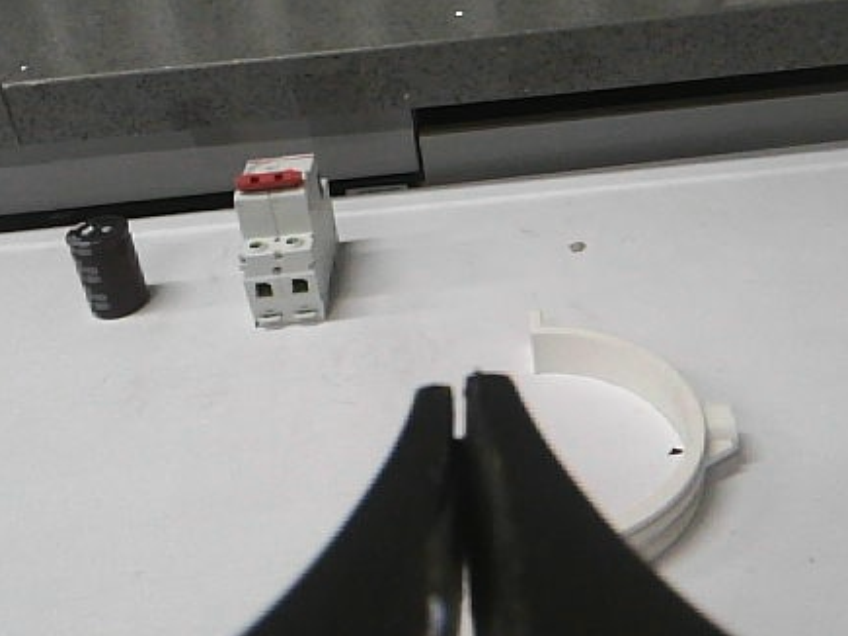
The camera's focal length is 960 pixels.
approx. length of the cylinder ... 2.0 in
